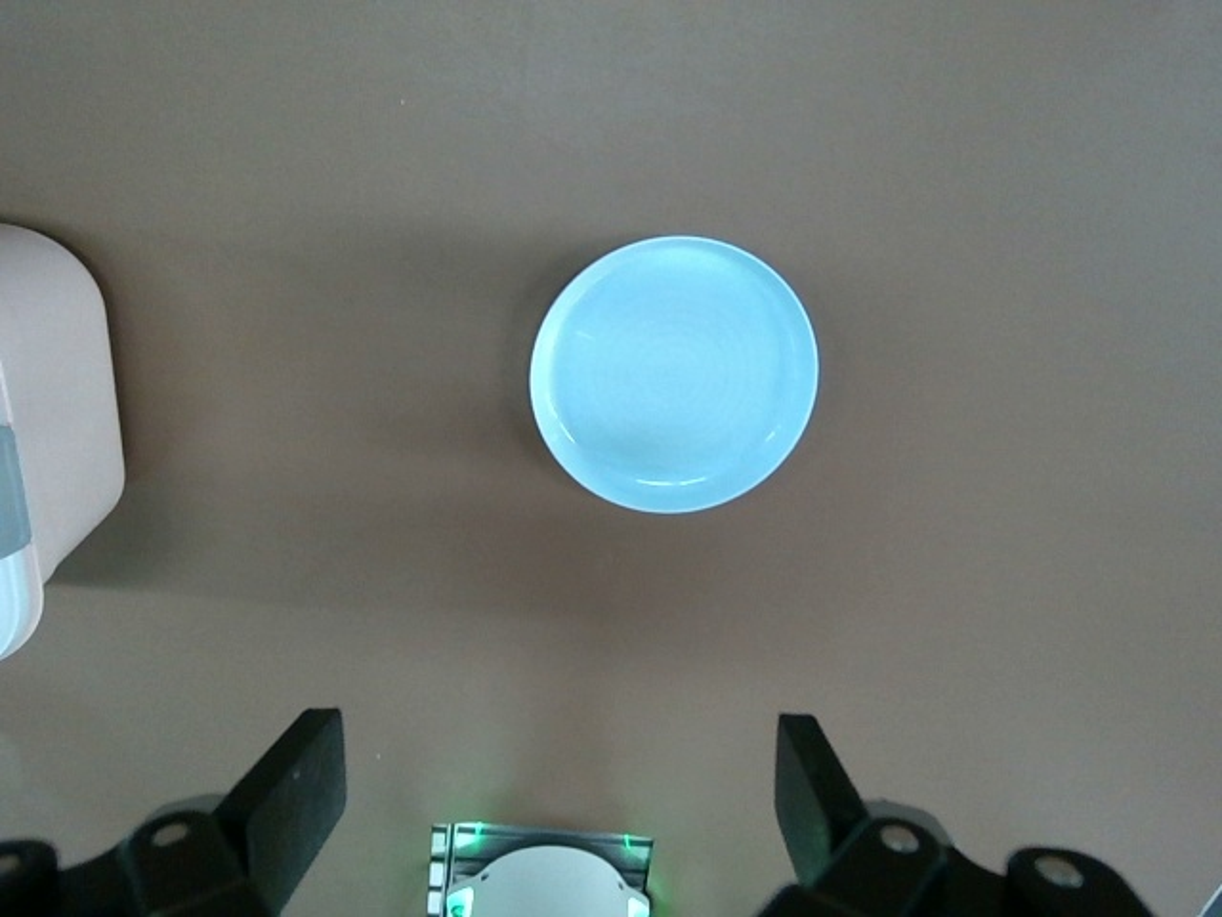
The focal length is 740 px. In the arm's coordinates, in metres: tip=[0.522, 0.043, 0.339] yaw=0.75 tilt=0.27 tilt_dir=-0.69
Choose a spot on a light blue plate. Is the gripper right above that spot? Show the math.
Light blue plate: at (676, 354)
Where the gripper would land: (573, 357)
Error right in the picture ≈ 0.067 m
Error up in the picture ≈ 0.000 m
Picture right, in the arm's axes = (cos(yaw), sin(yaw)) = (cos(0.75), sin(0.75)) = (0.732, 0.682)
Picture up, in the arm's axes = (-sin(yaw), cos(yaw)) = (-0.682, 0.732)
Move = error right · picture right + error up · picture up = 0.067 · (0.732, 0.682) + 0.000 · (-0.682, 0.732) = (0.049, 0.046) m
Goal = tip + move = (0.522, 0.043) + (0.049, 0.046) = (0.571, 0.089) m
Distance to move = √(0.049² + 0.046²) = 0.067 m
Lined up (within 0.02 m)? 0.067 ≥ 0.02, so no
